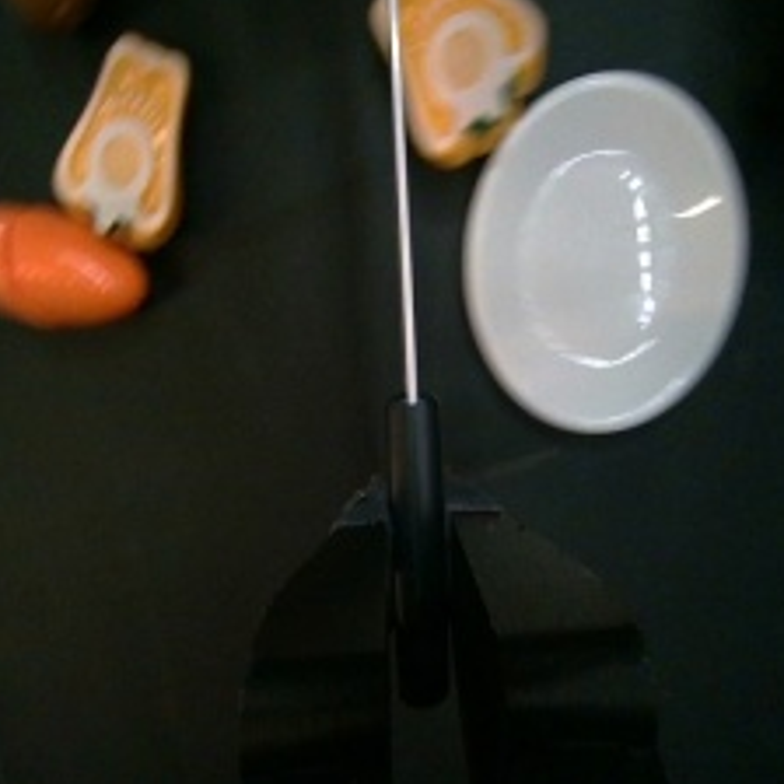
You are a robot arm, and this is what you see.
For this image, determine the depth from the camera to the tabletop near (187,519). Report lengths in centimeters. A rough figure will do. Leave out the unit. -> 26
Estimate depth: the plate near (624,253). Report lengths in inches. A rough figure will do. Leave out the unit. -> 8
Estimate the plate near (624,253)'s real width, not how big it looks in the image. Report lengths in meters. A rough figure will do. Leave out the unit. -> 0.11
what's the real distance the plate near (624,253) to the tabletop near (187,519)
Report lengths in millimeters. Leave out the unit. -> 208
